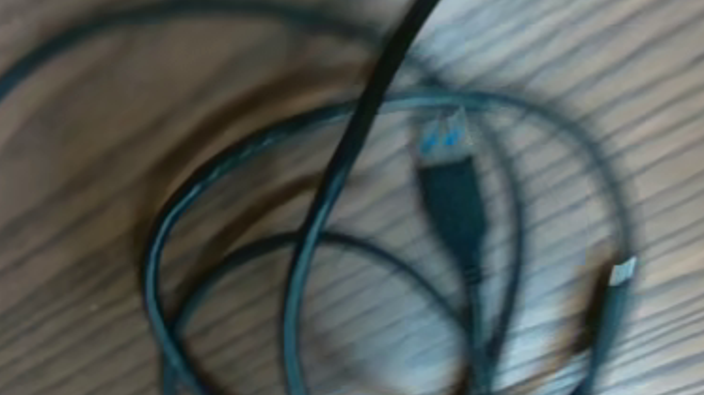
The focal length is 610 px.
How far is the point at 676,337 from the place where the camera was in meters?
0.18

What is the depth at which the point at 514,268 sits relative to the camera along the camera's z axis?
0.17 metres

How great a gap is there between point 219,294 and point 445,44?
92 millimetres

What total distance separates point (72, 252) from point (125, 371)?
0.128 feet

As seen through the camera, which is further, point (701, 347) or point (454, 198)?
point (701, 347)

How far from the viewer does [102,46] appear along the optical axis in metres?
0.15

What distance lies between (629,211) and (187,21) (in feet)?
0.42

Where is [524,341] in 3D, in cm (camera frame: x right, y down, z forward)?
(5.3, 4.4, 18.2)

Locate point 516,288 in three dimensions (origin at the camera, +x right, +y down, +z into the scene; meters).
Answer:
(0.049, 0.027, 0.176)

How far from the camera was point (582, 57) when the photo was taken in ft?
0.51

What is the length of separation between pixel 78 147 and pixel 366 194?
0.07m

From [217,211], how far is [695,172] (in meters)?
0.13

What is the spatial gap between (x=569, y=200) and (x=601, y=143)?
1.8cm

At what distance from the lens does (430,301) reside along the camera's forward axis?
6.98 inches

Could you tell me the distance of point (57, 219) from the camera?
0.553ft

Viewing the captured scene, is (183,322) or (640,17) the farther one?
(183,322)

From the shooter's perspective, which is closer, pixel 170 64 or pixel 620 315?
pixel 170 64

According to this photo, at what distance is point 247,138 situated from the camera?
158 millimetres

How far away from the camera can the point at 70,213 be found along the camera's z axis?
0.551ft

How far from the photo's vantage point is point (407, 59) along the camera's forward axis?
0.16 metres

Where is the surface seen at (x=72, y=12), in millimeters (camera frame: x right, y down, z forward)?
(-65, -43, 153)
